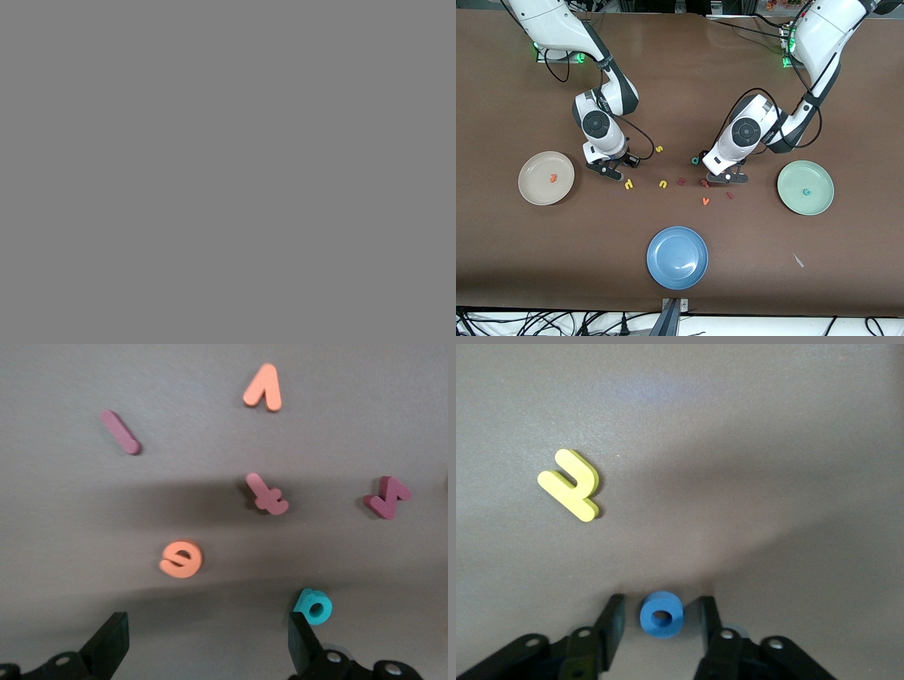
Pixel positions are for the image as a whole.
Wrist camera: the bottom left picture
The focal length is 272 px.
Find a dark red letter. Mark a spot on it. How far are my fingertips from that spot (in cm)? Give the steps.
Where the fingertips would meet: at (208, 617), depth ~ 16.4 cm
Dark red letter: at (387, 496), depth ~ 17.9 cm
Ahead = object depth - fingertip depth = 17.9 - 16.4 = 1.5 cm
Right of the fingertips ~ 11.8 cm
Down from the fingertips ~ -7.4 cm
Total distance = sqrt(ahead**2 + right**2 + down**2) = sqrt(1.5**2 + 11.8**2 + (-7.4)**2) = 14.0 cm
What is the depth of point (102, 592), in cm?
18.3
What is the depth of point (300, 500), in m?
0.182
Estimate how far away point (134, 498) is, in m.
0.171
